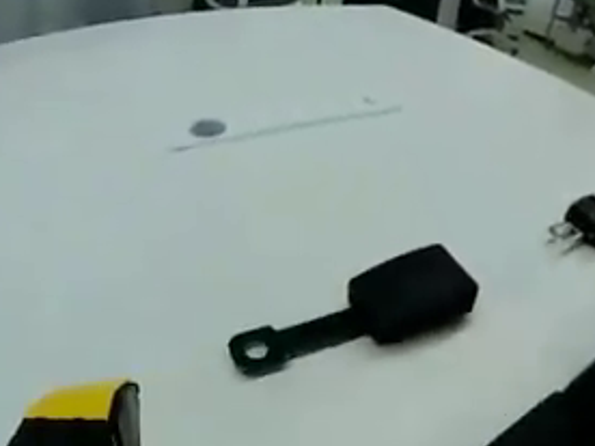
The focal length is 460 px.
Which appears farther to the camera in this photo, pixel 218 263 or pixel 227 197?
pixel 227 197

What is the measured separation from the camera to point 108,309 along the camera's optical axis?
29.0 cm

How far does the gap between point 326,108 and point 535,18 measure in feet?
14.930

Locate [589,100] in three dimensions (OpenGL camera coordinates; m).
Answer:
(0.519, 0.216, -0.676)

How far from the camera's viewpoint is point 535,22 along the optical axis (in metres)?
3.926

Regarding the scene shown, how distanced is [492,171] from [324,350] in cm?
29.2

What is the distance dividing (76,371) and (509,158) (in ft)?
1.553

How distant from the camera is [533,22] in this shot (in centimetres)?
394.1

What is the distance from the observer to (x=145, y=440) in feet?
0.720

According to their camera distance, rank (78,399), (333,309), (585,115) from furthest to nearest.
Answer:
(585,115)
(333,309)
(78,399)

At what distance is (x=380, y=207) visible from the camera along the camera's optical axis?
39.2 centimetres

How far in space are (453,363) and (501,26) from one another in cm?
416.5

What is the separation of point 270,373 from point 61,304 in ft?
0.507

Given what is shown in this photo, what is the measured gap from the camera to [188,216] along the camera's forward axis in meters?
0.372

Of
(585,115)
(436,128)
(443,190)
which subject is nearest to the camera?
(443,190)

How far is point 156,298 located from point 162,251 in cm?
4.8

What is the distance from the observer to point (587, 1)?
3402 millimetres

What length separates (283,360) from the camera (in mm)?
262

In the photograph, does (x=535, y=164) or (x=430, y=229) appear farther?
(x=535, y=164)

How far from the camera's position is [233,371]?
26.0 cm

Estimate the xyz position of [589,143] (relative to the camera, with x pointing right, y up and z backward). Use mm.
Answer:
(400, 105, -530)

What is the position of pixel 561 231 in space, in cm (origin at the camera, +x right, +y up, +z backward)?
(24.0, -1.2, -37.0)

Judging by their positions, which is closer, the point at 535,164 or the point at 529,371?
the point at 529,371
